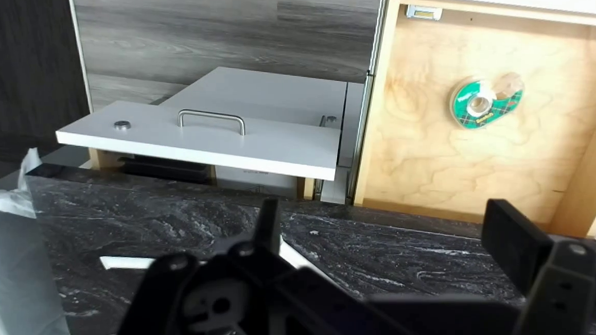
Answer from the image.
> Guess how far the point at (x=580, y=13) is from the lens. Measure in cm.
40.7 cm
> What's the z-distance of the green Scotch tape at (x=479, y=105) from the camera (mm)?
538 mm
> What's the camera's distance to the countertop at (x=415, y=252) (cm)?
50.3 cm
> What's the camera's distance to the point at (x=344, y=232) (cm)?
50.5 cm
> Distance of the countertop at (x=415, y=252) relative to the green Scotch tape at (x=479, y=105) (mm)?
232 mm
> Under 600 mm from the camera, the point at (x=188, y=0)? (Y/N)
N
